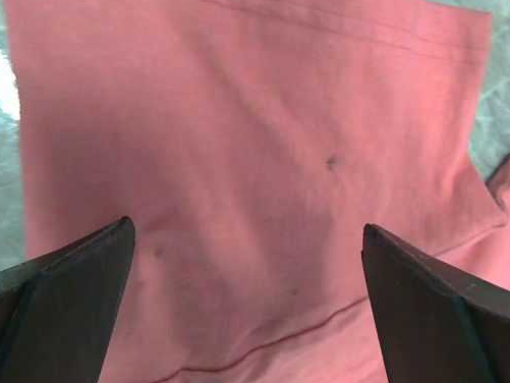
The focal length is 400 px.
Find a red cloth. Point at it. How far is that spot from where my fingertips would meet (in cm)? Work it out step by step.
Where the fingertips would meet: at (246, 231), depth ≈ 14.9 cm
Red cloth: at (256, 104), depth ≈ 15.6 cm
Forward = object depth - fingertip depth = 15.6 - 14.9 = 0.7 cm
Right of the fingertips ≈ 0.3 cm
Down from the fingertips ≈ -4.9 cm
Straight-line distance = √(forward² + right² + down²) = √(0.7² + 0.3² + (-4.9)²) = 5.0 cm
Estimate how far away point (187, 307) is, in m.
0.173
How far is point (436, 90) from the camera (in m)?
0.178
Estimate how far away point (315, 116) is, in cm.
16.5
